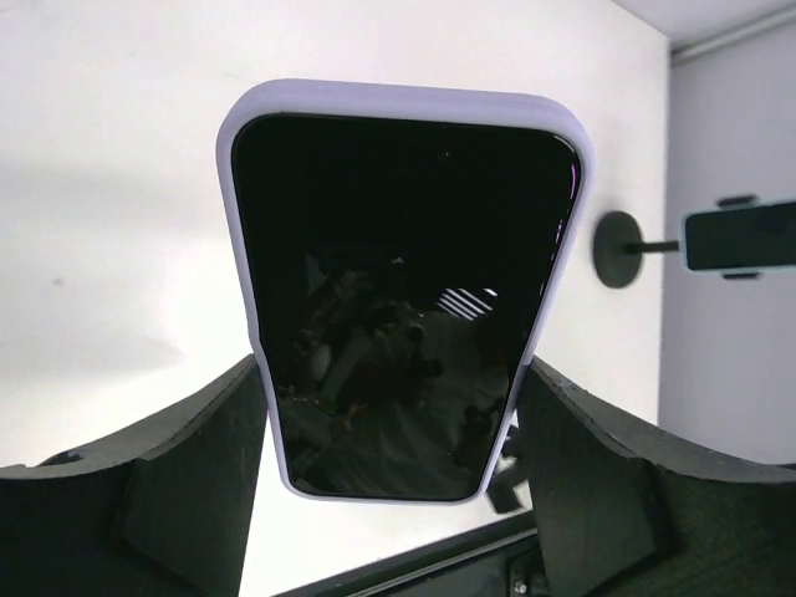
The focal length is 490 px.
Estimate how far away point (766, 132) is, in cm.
71.5
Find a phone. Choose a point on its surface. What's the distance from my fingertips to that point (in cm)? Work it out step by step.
Where the fingertips would meet: at (395, 362), depth ≈ 14.9 cm
Phone: at (402, 218), depth ≈ 10.5 cm
Forward = object depth − fingertip depth = 10.5 − 14.9 = -4.4 cm
Right of the fingertips ≈ 0.2 cm
Down from the fingertips ≈ -3.6 cm
Straight-line distance = √(forward² + right² + down²) = √((-4.4)² + 0.2² + (-3.6)²) = 5.7 cm
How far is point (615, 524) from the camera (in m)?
0.077
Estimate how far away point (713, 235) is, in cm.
55.1
